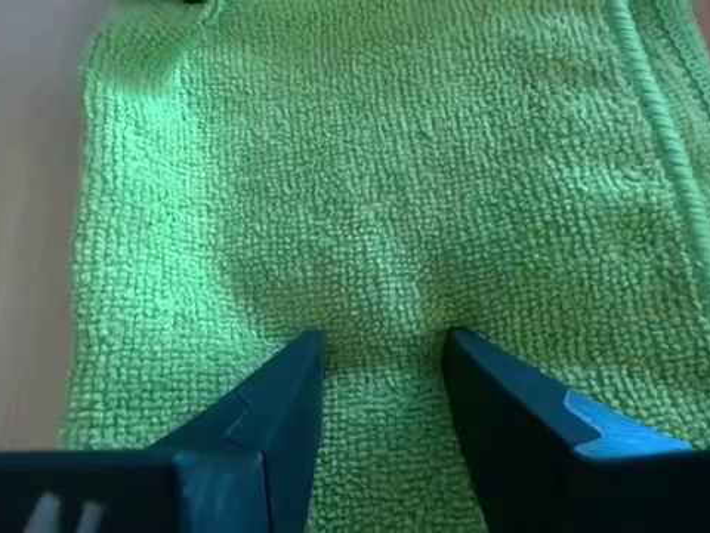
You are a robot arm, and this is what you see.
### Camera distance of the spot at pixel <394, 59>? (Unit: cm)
Looks like 13.2 cm.

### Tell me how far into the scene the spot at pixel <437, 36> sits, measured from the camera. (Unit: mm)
It's 134 mm away.

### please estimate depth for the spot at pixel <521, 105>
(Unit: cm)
Depth: 12.3 cm.

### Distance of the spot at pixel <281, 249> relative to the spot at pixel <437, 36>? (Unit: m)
Close to 0.074 m.

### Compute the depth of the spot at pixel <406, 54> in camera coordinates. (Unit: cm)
Estimated at 13.3 cm.

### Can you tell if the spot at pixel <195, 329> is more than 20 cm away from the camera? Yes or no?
No

